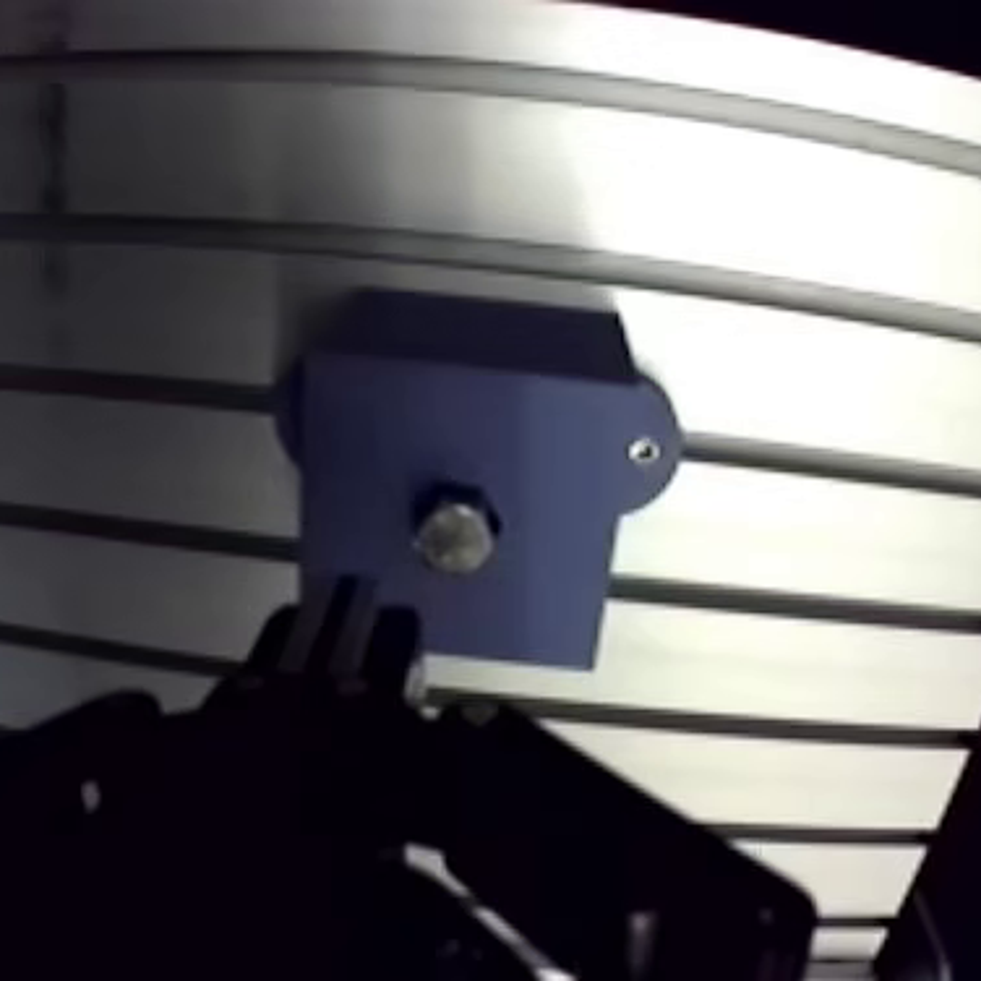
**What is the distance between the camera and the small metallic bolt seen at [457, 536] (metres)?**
Roughly 0.221 metres

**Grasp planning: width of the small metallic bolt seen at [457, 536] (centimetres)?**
Roughly 1.7 centimetres

